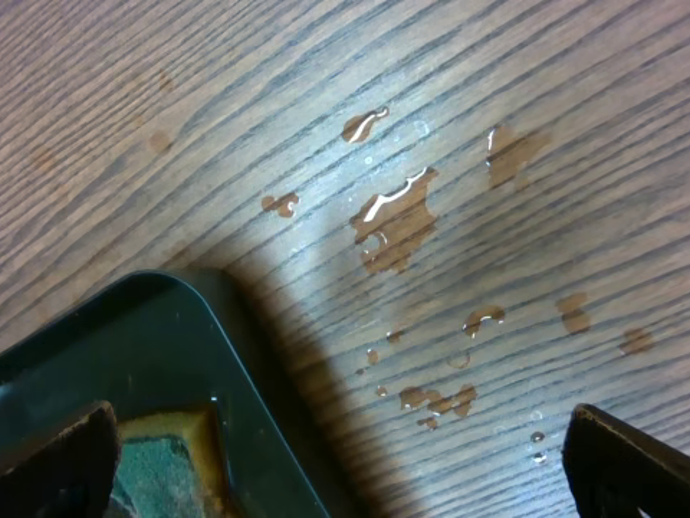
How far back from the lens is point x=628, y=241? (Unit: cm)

Point x=628, y=241 sits about 17.6 cm away.

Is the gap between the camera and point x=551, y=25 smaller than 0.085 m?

no

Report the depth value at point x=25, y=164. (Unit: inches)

8.4 in, roughly.

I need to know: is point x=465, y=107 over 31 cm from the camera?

no

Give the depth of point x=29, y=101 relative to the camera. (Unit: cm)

Around 20.8 cm.

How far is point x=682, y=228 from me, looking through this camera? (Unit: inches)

Its depth is about 6.8 in.

